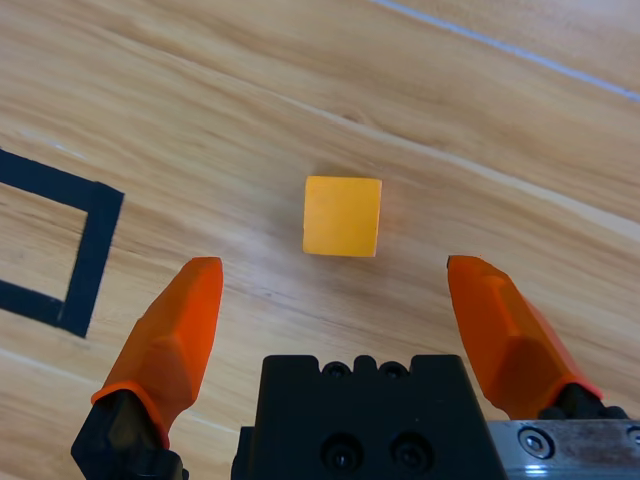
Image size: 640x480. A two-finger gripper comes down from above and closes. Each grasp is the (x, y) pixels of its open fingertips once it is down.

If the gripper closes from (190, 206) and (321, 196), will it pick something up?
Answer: No

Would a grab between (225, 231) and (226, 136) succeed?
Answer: No

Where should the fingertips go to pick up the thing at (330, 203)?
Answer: [[288, 211], [392, 214]]

